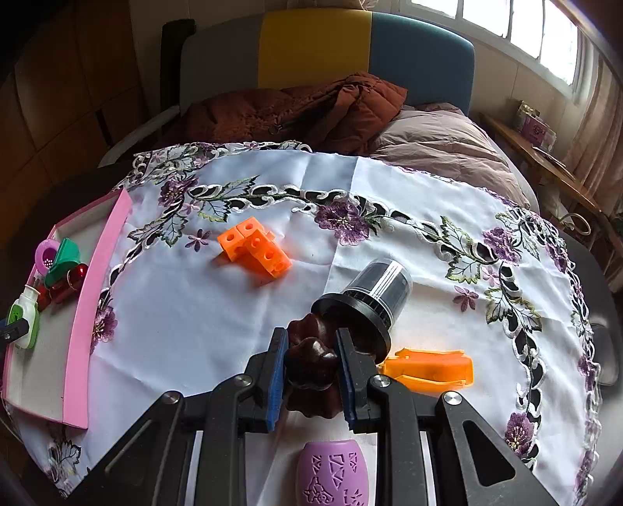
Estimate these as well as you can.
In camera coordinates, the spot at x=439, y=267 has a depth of 21.2 centimetres.
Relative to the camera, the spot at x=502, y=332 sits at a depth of 16.9 centimetres.
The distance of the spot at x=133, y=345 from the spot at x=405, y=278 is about 22.6 centimetres.
